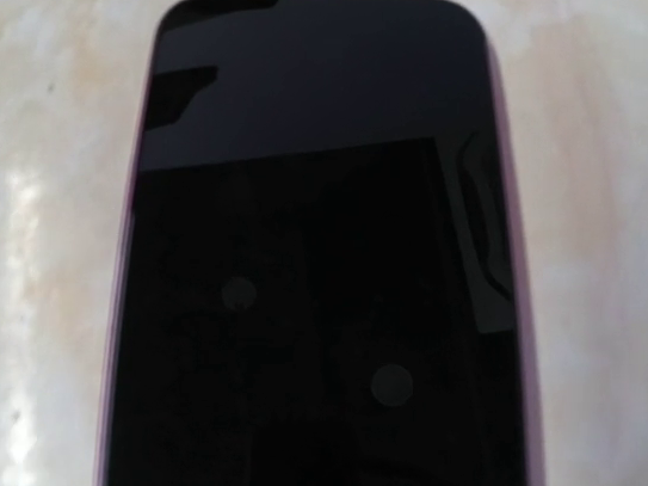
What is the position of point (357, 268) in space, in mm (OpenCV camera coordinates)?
(6, 4, 106)

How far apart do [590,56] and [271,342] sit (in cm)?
9.8

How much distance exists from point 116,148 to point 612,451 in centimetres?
11.4

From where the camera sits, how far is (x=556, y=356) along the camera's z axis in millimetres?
109

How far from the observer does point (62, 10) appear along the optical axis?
0.134 metres

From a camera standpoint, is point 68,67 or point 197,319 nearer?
point 197,319

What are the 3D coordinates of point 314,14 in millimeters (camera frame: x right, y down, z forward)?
(-2, -49, 126)

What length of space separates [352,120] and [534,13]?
0.057 m

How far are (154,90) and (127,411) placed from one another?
6.4 centimetres

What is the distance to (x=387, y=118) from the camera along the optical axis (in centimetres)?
11.7

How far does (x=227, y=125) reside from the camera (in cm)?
11.5

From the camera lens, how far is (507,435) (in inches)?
3.84

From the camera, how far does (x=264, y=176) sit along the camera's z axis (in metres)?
0.111

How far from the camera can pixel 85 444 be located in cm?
10.2

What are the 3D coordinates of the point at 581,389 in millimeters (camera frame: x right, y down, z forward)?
(48, 27, 107)

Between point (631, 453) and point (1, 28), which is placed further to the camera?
point (1, 28)

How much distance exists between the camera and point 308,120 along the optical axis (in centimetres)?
11.6

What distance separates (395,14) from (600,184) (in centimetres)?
5.6

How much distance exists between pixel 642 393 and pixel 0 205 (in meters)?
0.133

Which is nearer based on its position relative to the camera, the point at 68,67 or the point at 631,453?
the point at 631,453

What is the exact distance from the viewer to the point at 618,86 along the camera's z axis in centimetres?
13.0
